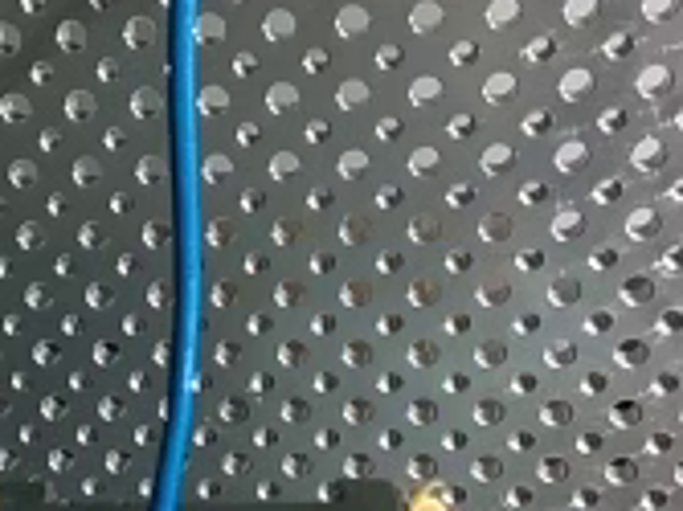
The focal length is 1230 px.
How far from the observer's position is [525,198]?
1.210ft

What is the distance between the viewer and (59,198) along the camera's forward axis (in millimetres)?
375

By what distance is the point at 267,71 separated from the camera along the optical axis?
14.02 inches

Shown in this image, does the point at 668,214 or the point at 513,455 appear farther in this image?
the point at 513,455

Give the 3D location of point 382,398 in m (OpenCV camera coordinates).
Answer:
(0.013, 0.045, 0.390)

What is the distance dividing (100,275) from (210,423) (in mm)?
61

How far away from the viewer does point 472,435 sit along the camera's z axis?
0.393 metres

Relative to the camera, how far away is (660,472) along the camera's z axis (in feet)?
1.294

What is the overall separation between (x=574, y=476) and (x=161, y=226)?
15.2cm

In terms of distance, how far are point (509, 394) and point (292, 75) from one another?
0.119 meters

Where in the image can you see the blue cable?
(190, 157)

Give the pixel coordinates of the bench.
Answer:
(627,259)

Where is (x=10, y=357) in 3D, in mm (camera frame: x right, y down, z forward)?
(-107, 33, 391)

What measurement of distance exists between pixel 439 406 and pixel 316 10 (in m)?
0.127

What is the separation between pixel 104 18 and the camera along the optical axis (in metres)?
0.353

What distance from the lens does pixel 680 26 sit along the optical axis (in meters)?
0.348

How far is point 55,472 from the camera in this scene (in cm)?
40.5

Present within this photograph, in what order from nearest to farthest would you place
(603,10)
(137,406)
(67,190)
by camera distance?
(603,10) → (67,190) → (137,406)

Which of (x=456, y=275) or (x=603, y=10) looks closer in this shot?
(x=603, y=10)
